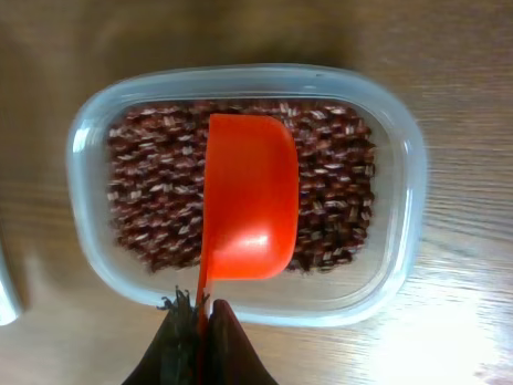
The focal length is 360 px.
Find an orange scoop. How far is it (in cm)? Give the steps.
Location: (250, 209)
Edge pixels: (203, 208), (297, 214)
Span in pixels = √((297 − 203)² + (214 − 208)²) = 94 px
Actual span ≈ 2.7 cm
Distance from the camera = focal length × actual span / span in pixels = 360 × 2.7 / 94 = 10.3 cm
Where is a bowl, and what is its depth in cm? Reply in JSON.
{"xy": [332, 300], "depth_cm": 17.1}
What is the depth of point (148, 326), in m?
0.30
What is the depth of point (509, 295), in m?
0.21
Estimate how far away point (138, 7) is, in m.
0.22
